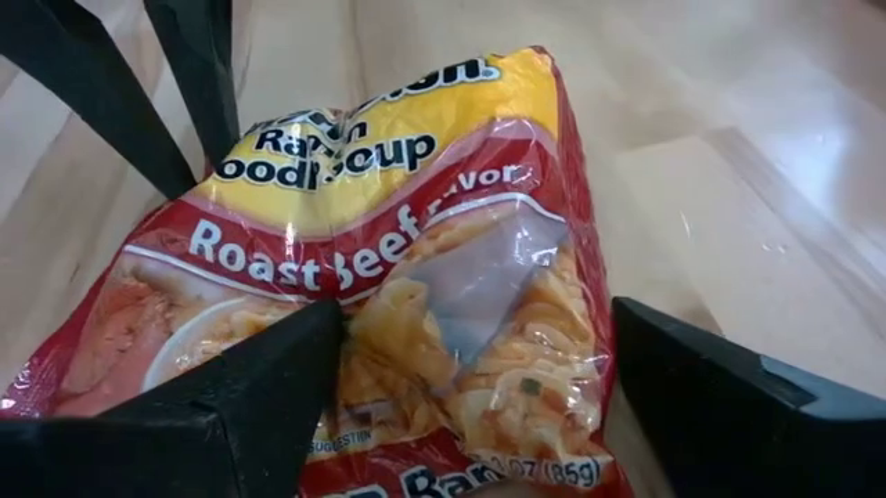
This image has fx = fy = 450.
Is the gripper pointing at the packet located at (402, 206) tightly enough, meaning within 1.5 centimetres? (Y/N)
N.

